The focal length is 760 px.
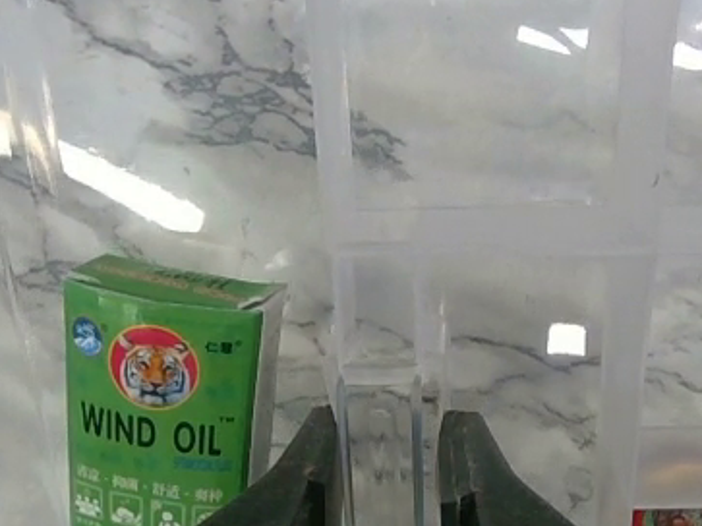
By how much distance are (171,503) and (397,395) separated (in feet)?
0.14

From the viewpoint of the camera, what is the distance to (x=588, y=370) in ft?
0.68

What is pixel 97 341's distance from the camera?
0.13 meters

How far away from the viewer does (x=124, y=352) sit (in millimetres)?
129

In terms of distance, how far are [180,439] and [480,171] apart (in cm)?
11.1

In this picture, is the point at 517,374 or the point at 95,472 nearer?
the point at 95,472

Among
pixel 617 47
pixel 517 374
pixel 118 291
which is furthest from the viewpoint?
pixel 517 374

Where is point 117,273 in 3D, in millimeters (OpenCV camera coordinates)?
(-41, 2, 138)

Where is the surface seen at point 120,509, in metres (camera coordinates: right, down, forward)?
(-0.041, 0.044, 0.136)

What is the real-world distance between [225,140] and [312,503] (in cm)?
13.5

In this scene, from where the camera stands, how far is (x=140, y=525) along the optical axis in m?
0.14

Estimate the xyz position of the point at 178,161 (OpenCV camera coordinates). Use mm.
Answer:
(-47, -28, 220)

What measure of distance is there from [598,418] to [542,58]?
9.9 centimetres

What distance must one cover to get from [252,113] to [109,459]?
10.9 centimetres

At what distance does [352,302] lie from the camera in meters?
0.21

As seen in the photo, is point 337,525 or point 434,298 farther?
point 434,298

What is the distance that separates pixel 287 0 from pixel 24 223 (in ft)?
0.33

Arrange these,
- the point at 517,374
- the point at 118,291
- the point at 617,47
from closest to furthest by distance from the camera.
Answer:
the point at 118,291 → the point at 617,47 → the point at 517,374

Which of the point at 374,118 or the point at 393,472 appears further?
the point at 374,118

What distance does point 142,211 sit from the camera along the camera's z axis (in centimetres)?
22.5

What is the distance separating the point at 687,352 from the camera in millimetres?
201

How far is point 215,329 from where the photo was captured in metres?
0.12

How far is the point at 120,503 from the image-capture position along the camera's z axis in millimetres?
136
